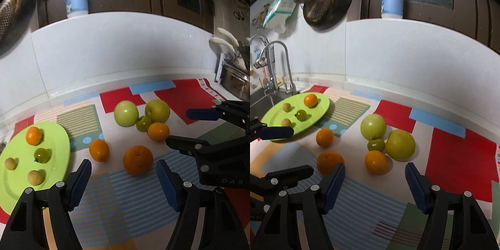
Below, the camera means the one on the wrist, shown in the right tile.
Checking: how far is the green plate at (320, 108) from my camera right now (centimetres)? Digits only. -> 27.7
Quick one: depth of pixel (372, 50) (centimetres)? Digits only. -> 28.0
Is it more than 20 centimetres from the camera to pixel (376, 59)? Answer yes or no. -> Yes.
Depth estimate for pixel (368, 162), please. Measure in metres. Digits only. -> 0.162
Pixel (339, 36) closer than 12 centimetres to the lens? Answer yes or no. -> No.
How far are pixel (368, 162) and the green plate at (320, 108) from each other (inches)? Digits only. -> 7.8
